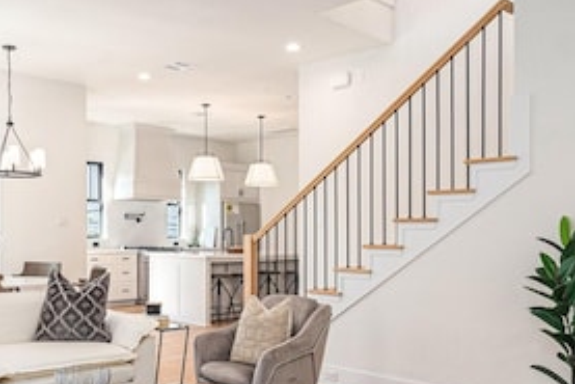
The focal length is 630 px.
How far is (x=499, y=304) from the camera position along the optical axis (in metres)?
4.36

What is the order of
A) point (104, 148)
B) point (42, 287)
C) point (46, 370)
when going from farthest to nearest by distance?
point (104, 148) → point (42, 287) → point (46, 370)

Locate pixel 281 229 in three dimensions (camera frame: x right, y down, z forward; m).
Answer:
(-0.13, 0.57, 9.41)

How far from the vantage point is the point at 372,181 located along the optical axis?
6118 mm

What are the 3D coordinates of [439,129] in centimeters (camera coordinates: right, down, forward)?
(125, -51, 568)

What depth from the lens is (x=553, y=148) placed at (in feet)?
13.9

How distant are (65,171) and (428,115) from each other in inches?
169

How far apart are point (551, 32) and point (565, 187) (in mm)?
973

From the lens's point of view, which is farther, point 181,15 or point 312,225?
point 312,225

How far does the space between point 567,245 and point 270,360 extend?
186cm

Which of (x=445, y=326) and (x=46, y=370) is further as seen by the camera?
(x=445, y=326)

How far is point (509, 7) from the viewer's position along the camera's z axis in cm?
472

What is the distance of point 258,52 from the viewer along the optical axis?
6562 millimetres

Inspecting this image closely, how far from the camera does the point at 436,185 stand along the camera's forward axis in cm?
572

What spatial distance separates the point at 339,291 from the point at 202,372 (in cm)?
158

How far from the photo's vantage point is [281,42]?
20.5ft

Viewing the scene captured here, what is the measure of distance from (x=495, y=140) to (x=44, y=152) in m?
4.74

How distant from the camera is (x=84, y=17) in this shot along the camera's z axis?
210 inches

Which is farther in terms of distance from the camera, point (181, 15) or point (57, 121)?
point (57, 121)

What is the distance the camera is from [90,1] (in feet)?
16.3

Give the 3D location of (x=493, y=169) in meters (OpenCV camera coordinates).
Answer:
(1.33, -0.13, 4.45)

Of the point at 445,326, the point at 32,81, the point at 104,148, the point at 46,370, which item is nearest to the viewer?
the point at 46,370

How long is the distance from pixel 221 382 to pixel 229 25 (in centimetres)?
324
